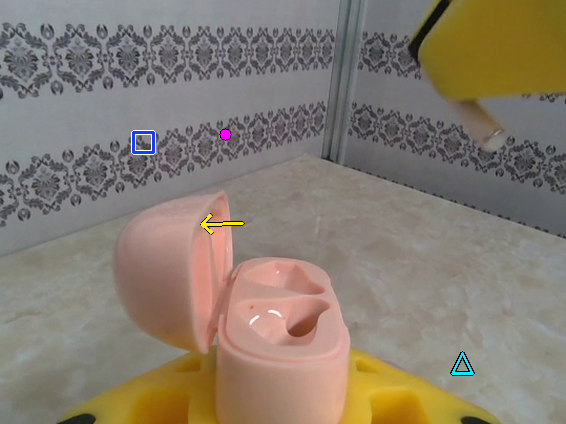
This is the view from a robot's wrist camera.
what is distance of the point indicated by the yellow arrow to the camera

approximately 7.1 centimeters

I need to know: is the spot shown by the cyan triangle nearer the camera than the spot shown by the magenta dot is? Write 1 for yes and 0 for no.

1

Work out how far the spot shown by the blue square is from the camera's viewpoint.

approximately 54.6 centimeters

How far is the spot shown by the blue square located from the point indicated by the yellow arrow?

approximately 51.4 centimeters

